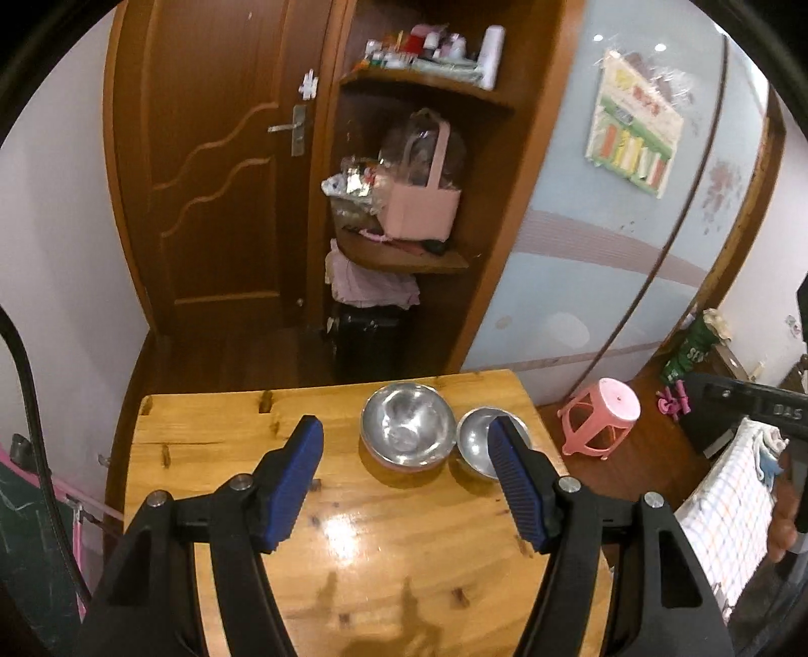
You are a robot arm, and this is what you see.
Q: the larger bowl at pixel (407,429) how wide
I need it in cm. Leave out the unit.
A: 12.2
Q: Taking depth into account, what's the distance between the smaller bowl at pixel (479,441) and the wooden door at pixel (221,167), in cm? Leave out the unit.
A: 116.7
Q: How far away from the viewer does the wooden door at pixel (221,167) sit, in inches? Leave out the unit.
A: 33.5
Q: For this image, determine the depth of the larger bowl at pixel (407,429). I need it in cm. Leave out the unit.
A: 40.3
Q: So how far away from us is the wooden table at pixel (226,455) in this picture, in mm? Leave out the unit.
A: 356
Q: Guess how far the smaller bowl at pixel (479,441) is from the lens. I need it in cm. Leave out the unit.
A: 40.5
